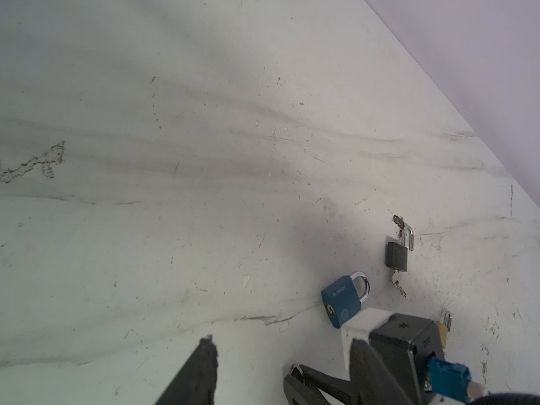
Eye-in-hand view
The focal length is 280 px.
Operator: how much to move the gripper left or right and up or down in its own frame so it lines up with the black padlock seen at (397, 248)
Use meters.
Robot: Move 0.140 meters right and 0.119 meters down.
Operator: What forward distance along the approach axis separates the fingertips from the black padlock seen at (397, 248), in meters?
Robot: About 0.219 meters along the axis.
